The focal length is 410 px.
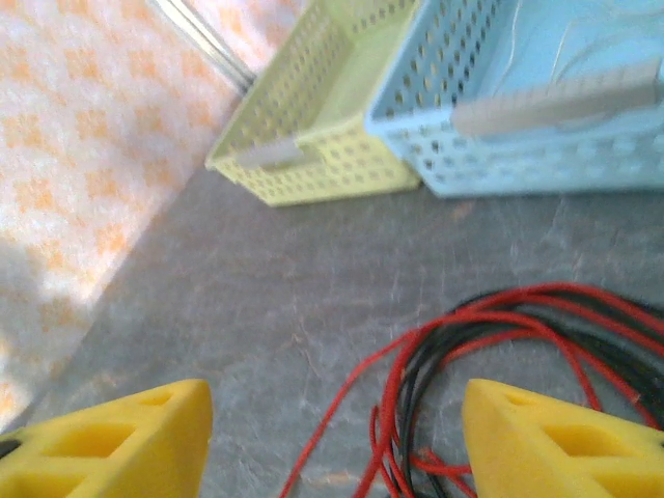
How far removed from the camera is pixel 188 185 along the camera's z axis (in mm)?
674

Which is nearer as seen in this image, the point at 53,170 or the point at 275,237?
the point at 275,237

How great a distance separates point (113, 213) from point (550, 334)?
2.302 ft

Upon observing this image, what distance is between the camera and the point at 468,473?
177mm

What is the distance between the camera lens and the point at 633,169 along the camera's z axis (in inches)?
7.43

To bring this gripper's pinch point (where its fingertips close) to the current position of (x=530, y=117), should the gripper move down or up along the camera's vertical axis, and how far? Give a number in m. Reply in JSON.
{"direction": "up", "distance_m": 0.089}

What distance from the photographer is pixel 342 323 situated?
283 mm

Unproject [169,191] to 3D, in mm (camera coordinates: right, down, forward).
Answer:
(-308, -100, 746)

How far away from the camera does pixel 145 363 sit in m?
0.431

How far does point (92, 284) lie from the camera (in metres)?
0.670

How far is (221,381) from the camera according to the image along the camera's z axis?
13.11 inches

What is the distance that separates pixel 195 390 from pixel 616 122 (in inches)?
7.28

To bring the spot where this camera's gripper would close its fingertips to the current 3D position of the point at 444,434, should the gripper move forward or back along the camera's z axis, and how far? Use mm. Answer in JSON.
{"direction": "forward", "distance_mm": 105}

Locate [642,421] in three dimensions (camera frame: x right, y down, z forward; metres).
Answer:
(0.118, 0.068, 0.155)

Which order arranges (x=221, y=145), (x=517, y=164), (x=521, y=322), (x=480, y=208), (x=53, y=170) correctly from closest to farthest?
(x=521, y=322) < (x=517, y=164) < (x=480, y=208) < (x=221, y=145) < (x=53, y=170)

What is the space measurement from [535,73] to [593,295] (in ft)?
0.610

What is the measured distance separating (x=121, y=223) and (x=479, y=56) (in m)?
0.623

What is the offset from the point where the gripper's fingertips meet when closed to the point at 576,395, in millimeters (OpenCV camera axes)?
(103, 29, 79)

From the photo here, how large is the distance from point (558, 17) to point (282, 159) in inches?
9.39

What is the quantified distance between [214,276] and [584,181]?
35.5cm

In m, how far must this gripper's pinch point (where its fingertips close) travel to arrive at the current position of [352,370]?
0.168

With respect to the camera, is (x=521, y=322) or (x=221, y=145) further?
(x=221, y=145)

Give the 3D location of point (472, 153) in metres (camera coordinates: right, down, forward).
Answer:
(0.075, -0.051, 0.223)

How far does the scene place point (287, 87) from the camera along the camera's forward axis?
46.1 cm

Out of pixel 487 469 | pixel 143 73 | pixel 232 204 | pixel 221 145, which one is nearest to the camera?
pixel 487 469

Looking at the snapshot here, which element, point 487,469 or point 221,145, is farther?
point 221,145

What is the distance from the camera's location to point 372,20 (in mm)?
498
